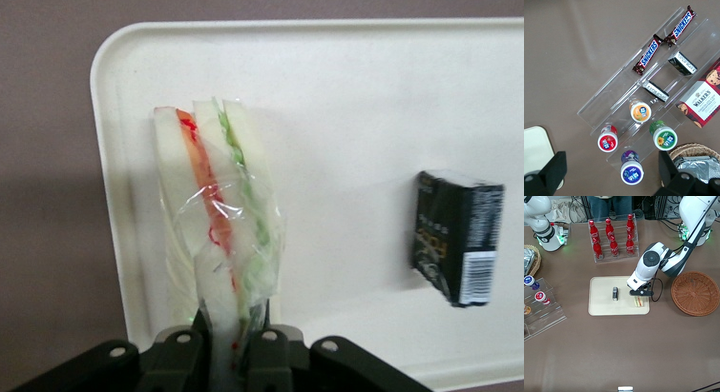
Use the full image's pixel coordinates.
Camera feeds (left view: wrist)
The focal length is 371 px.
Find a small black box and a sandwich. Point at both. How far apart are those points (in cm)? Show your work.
Small black box: pixel (456, 236), depth ~ 21.9 cm
Sandwich: pixel (220, 208), depth ~ 14.6 cm
Offset across the image ~ 12.9 cm
Depth offset = 21.9 - 14.6 = 7.3 cm
Straight-line distance = sqrt(offset across the image**2 + depth offset**2) = sqrt(12.9**2 + 7.3**2) = 14.8 cm
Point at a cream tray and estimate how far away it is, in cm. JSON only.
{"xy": [358, 103], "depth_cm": 23.5}
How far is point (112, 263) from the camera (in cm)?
23.6
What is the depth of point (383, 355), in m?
0.278
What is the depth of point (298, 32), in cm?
22.1
